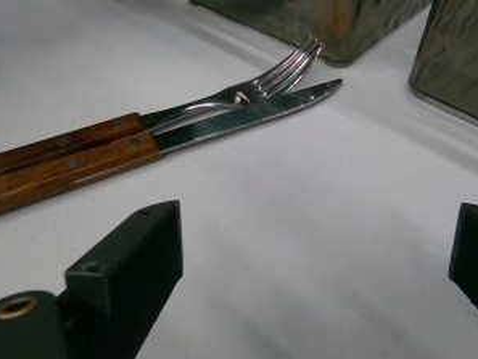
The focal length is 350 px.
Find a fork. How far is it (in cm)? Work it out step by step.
Position in the image: (280, 78)
Edges: (160, 129), (317, 54)
Size in pixels = √((317 - 160)² + (129 - 54)²) = 174 px
Physical size ≈ 9.8 cm
Distance from the camera = focal length · physical size / size in pixels = 350 · 9.8 / 174 = 19.7 cm
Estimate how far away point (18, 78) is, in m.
0.215
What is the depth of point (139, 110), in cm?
19.2
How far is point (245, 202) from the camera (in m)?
0.153
